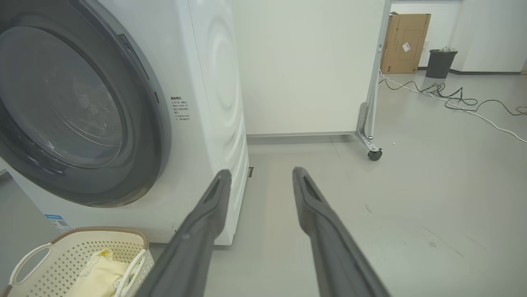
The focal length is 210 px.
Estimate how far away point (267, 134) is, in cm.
114.0
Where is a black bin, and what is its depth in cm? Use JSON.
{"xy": [441, 58], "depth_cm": 227.6}
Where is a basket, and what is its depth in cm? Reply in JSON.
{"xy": [50, 279], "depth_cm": 48.8}
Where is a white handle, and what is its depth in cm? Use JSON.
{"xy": [46, 246], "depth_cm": 49.3}
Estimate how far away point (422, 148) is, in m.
1.04
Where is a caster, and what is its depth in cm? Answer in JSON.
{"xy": [374, 155], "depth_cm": 97.9}
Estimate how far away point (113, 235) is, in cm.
54.6
